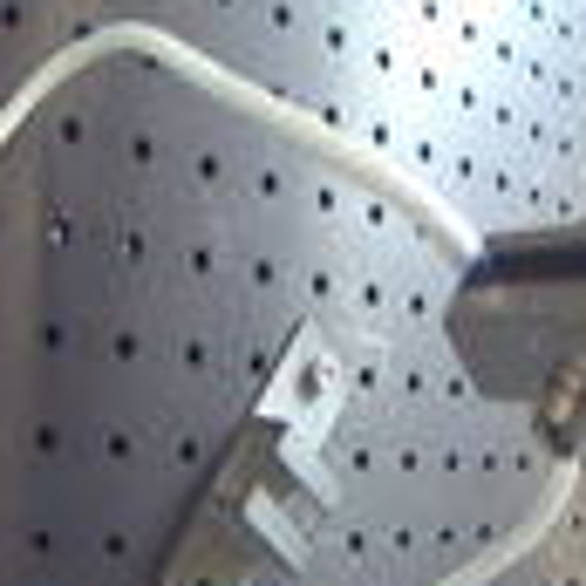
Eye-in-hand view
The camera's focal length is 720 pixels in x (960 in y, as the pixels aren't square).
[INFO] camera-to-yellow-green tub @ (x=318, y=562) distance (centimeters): yellow-green tub not visible
[INFO] the spot at (x=303, y=78) camera distance (centimeters): 26.8
[INFO] 3D distance between the bracket fixture @ (x=269, y=500) and the spot at (x=71, y=473) (centimeters): 6.3
